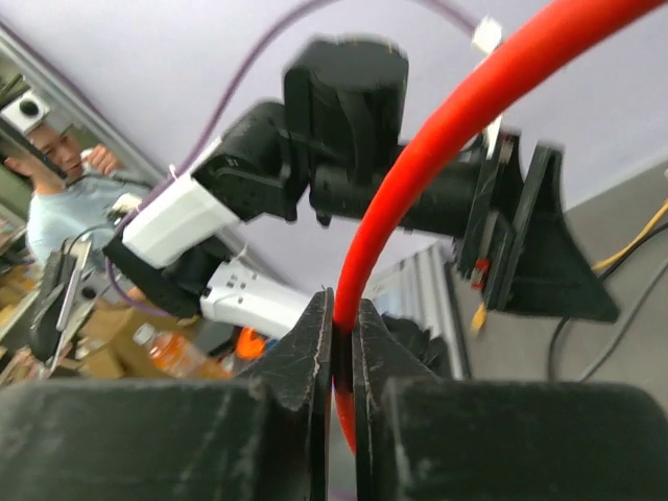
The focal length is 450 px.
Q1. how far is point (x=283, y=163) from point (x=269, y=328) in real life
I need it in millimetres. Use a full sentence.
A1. The real-world distance between point (x=269, y=328) and point (x=283, y=163) is approximately 246 millimeters.

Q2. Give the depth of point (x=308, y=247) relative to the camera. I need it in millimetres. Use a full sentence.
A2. The range from the camera to point (x=308, y=247) is 834 millimeters.

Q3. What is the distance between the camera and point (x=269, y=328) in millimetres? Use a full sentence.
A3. The camera is separated from point (x=269, y=328) by 510 millimeters.

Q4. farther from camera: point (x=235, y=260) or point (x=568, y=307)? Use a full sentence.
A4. For point (x=235, y=260) versus point (x=568, y=307), the deeper object is point (x=235, y=260).

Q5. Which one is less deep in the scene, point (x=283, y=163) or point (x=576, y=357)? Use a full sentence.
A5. When point (x=283, y=163) and point (x=576, y=357) are compared by distance to the camera, the closer is point (x=283, y=163).

